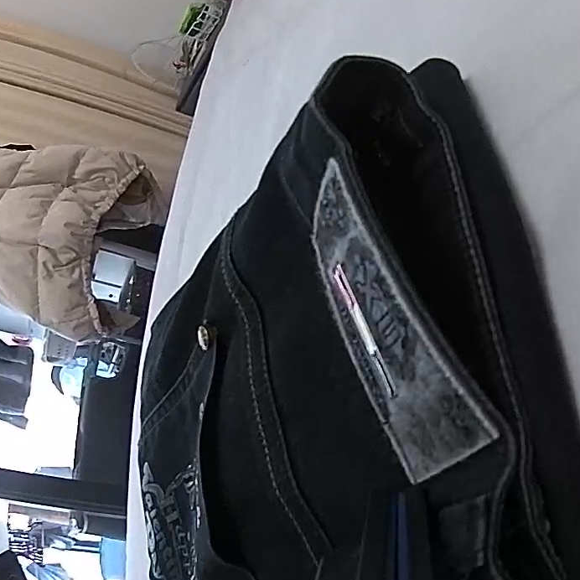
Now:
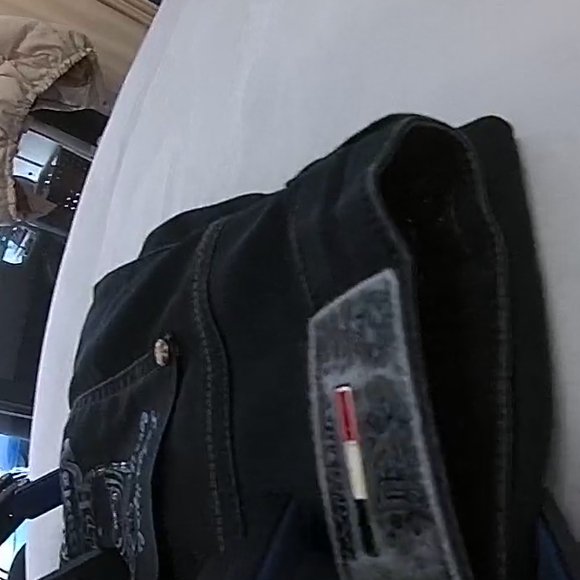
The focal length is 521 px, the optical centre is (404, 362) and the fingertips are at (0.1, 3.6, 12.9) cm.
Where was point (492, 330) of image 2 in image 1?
[449, 188]
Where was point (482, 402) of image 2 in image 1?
[452, 243]
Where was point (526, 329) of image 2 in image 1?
[480, 181]
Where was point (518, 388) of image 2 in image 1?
[481, 223]
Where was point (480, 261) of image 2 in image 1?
[432, 147]
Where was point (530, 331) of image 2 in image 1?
[486, 182]
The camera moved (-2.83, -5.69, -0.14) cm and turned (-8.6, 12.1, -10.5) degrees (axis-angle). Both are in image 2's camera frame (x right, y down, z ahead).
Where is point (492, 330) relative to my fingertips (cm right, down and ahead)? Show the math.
In image 1: (449, 188)
Lens distortion: small
With the camera's turn undone = (449, 188) rotated by (8.6, -12.1, 10.5) degrees = (379, 98)
Shift in y = 98 - 330 = -232 px
Pixels from centre = 98 - 362 = -264 px
Depth = (focal length * move down - pixels from centre * move ahead) / shift = (521 * (-5.69) - (-264) * (-0.14)) / (-232) = (-2964.49 - 36.96) / (-232) = -3001.45 / (-232) = 12.9 cm
Right of the camera = (x - centre x) * depth / focal length = (492 - 404) * 12.9 / 521 = 2.2 cm
Down from the camera = (y - centre y) * depth / focal length = (330 - 362) * 12.9 / 521 = -0.8 cm
From the fingertips = (right, down, depth) - fingertips = (2.2, -0.8, 12.9) - (0.1, 3.6, 12.9) = (2.1, -4.4, 0.0) cm
If I closed now, would that point be between the fingertips? no
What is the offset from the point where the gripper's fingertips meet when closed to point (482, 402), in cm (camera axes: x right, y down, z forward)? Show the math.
In image 1: (452, 243)
Lens distortion: small
With the camera's turn undone = (452, 243) rotated by (8.6, -12.1, 10.5) degrees = (371, 159)
Shift in y = 159 - 402 = -243 px
Pixels from centre = 159 - 362 = -203 px
Depth = (focal length * move down - pixels from centre * move ahead) / shift = (521 * (-5.69) - (-203) * (-0.14)) / (-243) = (-2964.49 - 28.42) / (-243) = -2992.91 / (-243) = 12.3 cm
Right of the camera = (x - centre x) * depth / focal length = (482 - 404) * 12.3 / 521 = 1.8 cm
Down from the camera = (y - centre y) * depth / focal length = (402 - 362) * 12.3 / 521 = 0.9 cm
From the fingertips = (right, down, depth) - fingertips = (1.8, 0.9, 12.3) - (0.1, 3.6, 12.9) = (1.7, -2.7, -0.6) cm
If I closed now, would that point be between the fingertips? no
